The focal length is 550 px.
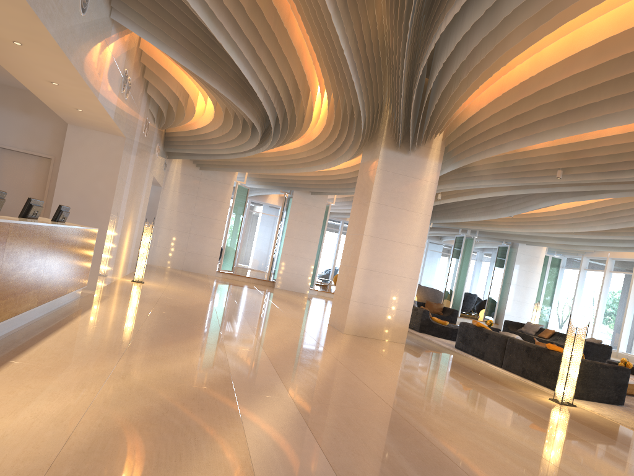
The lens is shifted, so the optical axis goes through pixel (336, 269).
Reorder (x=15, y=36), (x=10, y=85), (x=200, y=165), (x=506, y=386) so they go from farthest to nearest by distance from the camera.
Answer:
(x=200, y=165) → (x=10, y=85) → (x=506, y=386) → (x=15, y=36)

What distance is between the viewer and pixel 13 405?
3.31 meters

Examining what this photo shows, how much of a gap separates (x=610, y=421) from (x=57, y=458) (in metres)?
6.30

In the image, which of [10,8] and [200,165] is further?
[200,165]

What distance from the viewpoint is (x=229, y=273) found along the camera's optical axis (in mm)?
19556

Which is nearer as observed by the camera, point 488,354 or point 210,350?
point 210,350

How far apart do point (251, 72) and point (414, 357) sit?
4999mm

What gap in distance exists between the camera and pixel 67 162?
893 cm

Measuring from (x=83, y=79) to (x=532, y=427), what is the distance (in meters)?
5.87

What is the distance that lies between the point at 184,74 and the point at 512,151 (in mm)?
6270

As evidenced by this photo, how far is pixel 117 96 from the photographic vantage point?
7778 mm

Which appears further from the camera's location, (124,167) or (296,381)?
(124,167)

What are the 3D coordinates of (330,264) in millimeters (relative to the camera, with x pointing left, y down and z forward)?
(289, -242, 27841)

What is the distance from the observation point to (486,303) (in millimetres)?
22906

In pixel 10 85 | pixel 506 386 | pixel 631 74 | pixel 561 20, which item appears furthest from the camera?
pixel 10 85

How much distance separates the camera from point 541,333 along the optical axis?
1641cm

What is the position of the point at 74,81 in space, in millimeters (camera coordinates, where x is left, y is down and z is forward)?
(2827, -2033, 5937)

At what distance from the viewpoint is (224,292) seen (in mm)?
13801

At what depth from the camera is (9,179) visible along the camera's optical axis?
29.6 feet

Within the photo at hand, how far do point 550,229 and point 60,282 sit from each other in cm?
1430

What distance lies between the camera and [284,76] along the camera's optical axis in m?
8.03

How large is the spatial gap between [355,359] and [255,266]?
19.9 m

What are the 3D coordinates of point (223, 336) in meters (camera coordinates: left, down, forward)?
(1.48, 0.88, 7.23)
